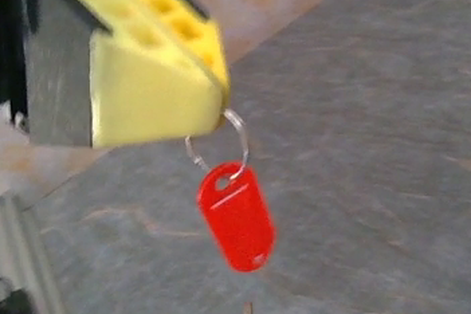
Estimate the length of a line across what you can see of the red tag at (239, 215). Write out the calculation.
Real size ≈ 1.9 cm
Endpoints: (211, 230), (265, 203)
Apparent size = √((265 − 211)² + (230 − 203)²) = 60 px
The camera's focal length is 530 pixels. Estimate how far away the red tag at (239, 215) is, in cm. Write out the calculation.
Distance = focal length × real size ÷ apparent size = 530 × 1.9 ÷ 60 = 16.8 cm
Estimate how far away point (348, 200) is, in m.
0.498
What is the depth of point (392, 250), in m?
0.445
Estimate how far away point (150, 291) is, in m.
0.519
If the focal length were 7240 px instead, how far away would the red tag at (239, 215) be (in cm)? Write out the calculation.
Distance = focal length × real size ÷ apparent size = 7240 × 1.9 ÷ 60 = 229.3 cm
